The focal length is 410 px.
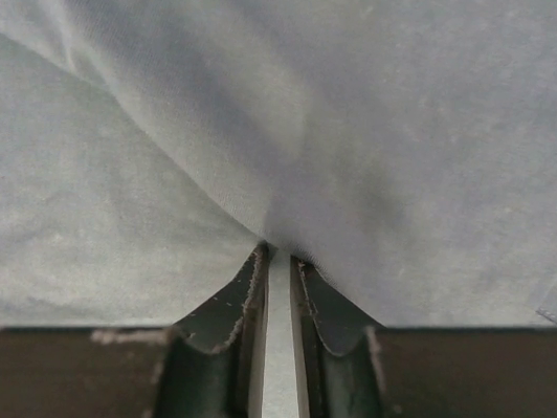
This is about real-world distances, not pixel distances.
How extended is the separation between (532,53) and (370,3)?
53 mm

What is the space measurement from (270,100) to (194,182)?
38 millimetres

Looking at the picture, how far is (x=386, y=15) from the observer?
0.395ft

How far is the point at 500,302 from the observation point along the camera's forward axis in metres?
0.158

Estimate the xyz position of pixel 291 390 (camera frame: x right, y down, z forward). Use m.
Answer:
(0.006, 0.077, 0.175)

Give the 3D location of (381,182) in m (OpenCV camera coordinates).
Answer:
(0.035, -0.009, 0.140)

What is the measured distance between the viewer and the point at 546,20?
12.0 centimetres

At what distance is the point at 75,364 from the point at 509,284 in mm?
161

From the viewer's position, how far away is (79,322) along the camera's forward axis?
16.1 cm

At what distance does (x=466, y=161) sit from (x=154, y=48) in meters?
0.106

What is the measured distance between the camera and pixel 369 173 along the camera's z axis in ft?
0.454

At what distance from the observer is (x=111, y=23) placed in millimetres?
118

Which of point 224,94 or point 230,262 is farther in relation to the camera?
point 230,262

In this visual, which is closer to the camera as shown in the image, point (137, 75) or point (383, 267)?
point (137, 75)

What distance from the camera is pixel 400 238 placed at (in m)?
0.148

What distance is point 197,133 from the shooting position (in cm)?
13.2

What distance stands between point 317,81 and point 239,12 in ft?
0.101

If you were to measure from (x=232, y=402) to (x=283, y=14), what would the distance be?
106mm

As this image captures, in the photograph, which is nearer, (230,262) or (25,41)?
(25,41)

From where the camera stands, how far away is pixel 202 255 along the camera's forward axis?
150 mm

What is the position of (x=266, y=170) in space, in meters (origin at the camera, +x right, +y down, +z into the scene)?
(-0.004, -0.013, 0.138)
